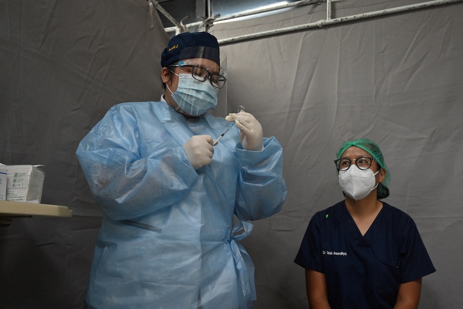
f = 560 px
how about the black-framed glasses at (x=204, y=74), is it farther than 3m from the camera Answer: No
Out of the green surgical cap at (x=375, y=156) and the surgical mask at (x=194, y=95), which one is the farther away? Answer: green surgical cap
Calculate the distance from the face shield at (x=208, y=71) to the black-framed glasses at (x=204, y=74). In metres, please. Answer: 0.02
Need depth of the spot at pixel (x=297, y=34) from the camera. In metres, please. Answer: 2.92
